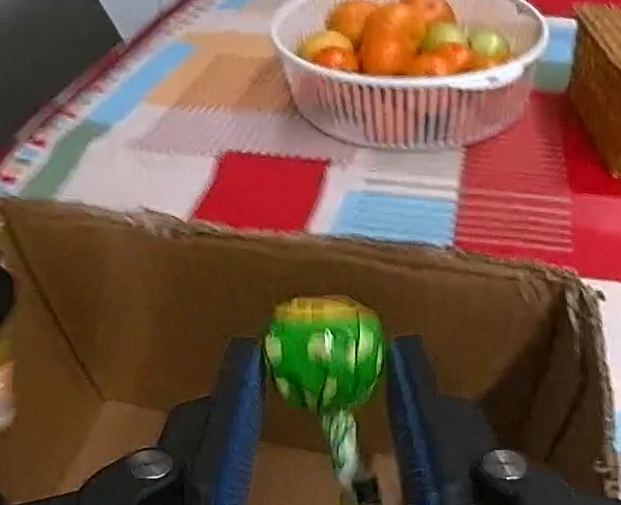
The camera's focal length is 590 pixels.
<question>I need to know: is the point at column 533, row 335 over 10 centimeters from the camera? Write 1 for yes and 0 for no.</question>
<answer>1</answer>
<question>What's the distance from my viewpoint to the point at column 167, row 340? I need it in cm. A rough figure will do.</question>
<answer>About 25 centimeters.</answer>
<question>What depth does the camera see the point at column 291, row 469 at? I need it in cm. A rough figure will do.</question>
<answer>About 28 centimeters.</answer>
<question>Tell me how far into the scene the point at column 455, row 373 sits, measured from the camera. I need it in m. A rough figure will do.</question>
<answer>About 0.21 meters.</answer>
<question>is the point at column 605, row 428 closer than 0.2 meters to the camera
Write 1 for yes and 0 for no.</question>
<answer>1</answer>
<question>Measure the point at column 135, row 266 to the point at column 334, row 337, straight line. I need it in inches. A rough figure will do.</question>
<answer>About 5 inches.</answer>
